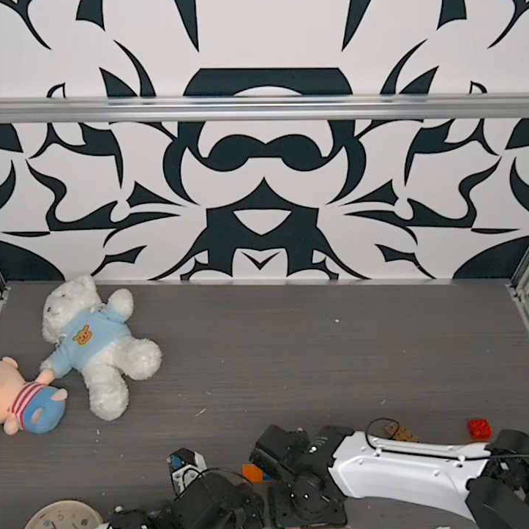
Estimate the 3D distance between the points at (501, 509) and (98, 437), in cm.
70.2
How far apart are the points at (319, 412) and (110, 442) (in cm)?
37.8
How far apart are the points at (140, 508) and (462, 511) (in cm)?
36.5
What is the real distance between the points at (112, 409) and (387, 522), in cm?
49.6
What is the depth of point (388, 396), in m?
1.048
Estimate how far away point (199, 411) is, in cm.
102.2
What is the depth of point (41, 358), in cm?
104.4
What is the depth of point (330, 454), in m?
0.649
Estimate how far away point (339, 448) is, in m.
0.647
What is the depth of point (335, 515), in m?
0.810
